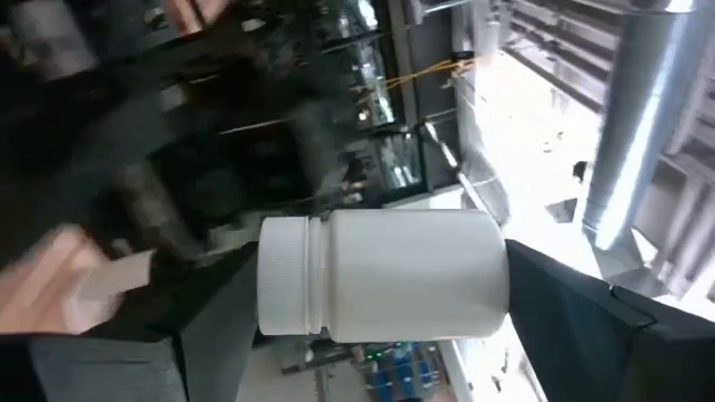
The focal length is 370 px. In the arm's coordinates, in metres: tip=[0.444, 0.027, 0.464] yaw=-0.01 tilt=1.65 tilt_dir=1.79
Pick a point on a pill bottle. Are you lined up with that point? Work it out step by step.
Pill bottle: pixel (385, 277)
Spot straight below the gripper: (391, 260)
Gap right in the picture ~ 0.000 m
Gap up in the picture ~ -0.012 m
Picture right, in the arm's axes = (cos(yaw), sin(yaw)) = (cos(-0.01), sin(-0.01)) = (1.000, -0.010)
Picture up, in the arm's axes = (-sin(yaw), cos(yaw)) = (0.010, 1.000)
Move = gap right * picture right + gap up * picture up = 0.000 * (1.000, -0.010) + (-0.012) * (0.010, 1.000) = (0.000, -0.012) m
New position = tip + move = (0.444, 0.027) + (0.000, -0.012) = (0.444, 0.015) m
Length of the move = sqrt(0.000**2 + (-0.012)**2) = 0.012 m
Lined up (within 0.02 m)? 0.012 < 0.02, so yes
